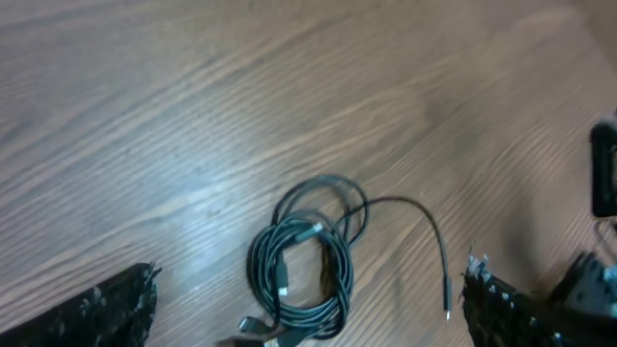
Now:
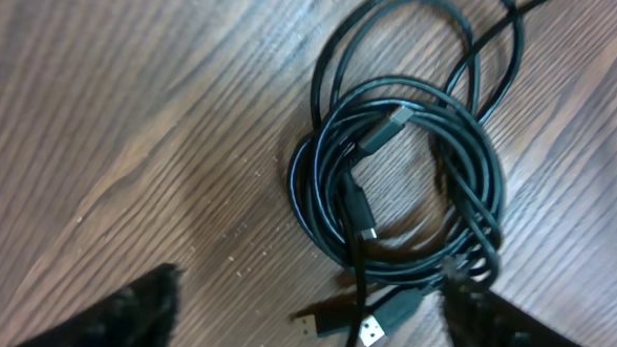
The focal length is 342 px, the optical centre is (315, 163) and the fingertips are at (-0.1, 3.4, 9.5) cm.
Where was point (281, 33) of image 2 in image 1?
[269, 178]
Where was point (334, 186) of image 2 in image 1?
[274, 258]
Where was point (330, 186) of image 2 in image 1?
[272, 257]
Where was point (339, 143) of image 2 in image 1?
[284, 234]
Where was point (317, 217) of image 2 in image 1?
[261, 272]
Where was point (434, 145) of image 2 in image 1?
[325, 252]
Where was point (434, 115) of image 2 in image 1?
[330, 235]
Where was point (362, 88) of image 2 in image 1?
[301, 212]
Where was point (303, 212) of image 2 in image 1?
[254, 268]
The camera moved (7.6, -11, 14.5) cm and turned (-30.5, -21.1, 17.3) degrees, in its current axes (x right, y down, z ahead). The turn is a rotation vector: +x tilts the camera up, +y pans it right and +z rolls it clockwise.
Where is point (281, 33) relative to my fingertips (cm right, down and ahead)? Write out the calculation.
In image 1: (269, 178)
Lens distortion: small
Without the rotation = (269, 178) rotated by (30.5, 21.1, -17.3) degrees = (376, -25)
Shift in x = 376 - 281 = 95 px
Pixels from centre = 376 - 315 = 61 px
Depth = (focal length × move right - pixels from centre × move ahead) / shift = (342 × 7.6 - 61 × 14.5) / 95 = (2599.2 - 884.5) / 95 = 1714.7 / 95 = 18.0 cm
Right of the camera = (x - centre x) × depth / focal length = (281 - 315) × 18.0 / 342 = -1.8 cm
Down from the camera = (y - centre y) × depth / focal length = (33 - 163) × 18.0 / 342 = -6.8 cm
From the fingertips = (right, down, depth) - fingertips = (-1.8, -6.8, 18.0) - (-0.1, 3.4, 9.5) = (-1.7, -10.2, 8.5) cm
Would closing now pinch that exact spot? no
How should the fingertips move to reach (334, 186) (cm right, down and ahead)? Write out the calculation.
In image 1: (274, 258)
Lens distortion: small
Without the rotation = (274, 258) rotated by (30.5, 21.1, -17.3) degrees = (406, 60)
Shift in y = 60 - 186 = -126 px
Pixels from centre = 60 - 163 = -103 px
Depth = (focal length × move down - pixels from centre × move ahead) / shift = (342 × (-11) - (-103) × 14.5) / (-126) = (-3762 - (-1493.5)) / (-126) = -2268.5 / (-126) = 18.0 cm
Right of the camera = (x - centre x) × depth / focal length = (334 - 315) × 18.0 / 342 = 1.0 cm
Down from the camera = (y - centre y) × depth / focal length = (186 - 163) × 18.0 / 342 = 1.2 cm
From the fingertips = (right, down, depth) - fingertips = (1.0, 1.2, 18.0) - (-0.1, 3.4, 9.5) = (1.1, -2.2, 8.5) cm
Would closing now pinch that exact spot? no
